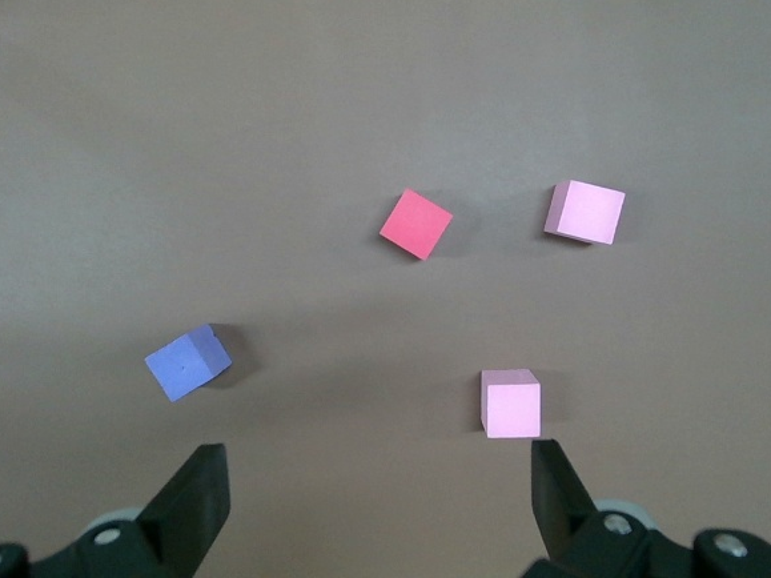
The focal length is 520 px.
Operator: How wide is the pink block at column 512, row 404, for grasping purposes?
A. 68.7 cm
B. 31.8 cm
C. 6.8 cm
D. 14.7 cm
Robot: C.
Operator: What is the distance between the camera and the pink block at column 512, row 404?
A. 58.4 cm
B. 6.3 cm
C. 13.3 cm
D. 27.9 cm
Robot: A.
